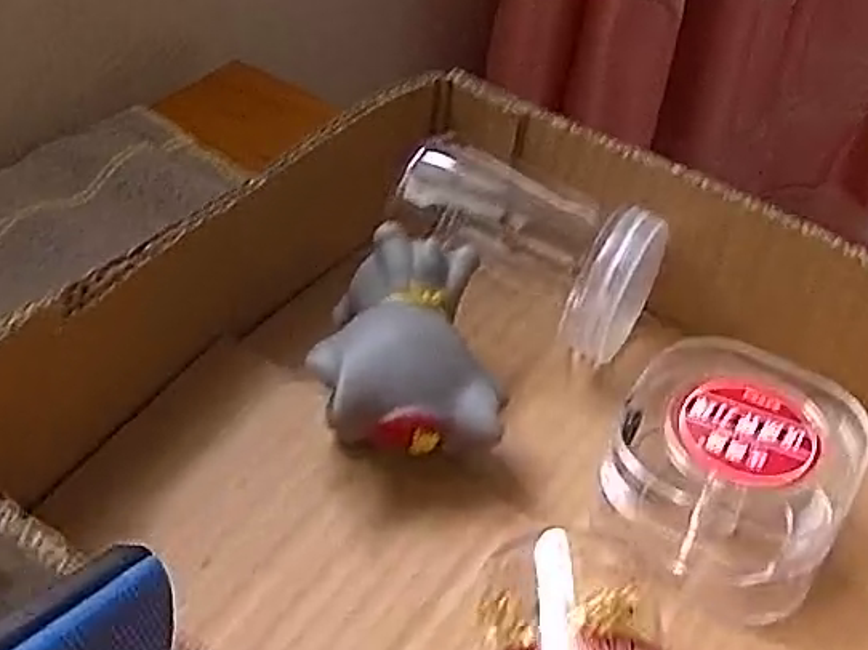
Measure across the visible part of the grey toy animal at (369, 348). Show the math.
Actual size ≈ 4.5 cm
Edges: (307, 359), (458, 333)
Apparent size = sqrt((458 - 307)^2 + (359 - 333)^2) = 153 px
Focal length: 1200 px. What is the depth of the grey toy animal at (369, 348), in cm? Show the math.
Depth = focal length * actual size / apparent size = 1200 * 4.5 / 153 = 35.3 cm
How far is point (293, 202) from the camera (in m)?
0.39
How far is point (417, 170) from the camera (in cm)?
40.8
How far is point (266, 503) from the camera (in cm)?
34.2
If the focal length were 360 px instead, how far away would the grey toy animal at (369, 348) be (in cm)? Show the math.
Depth = focal length * actual size / apparent size = 360 * 4.5 / 153 = 10.6 cm
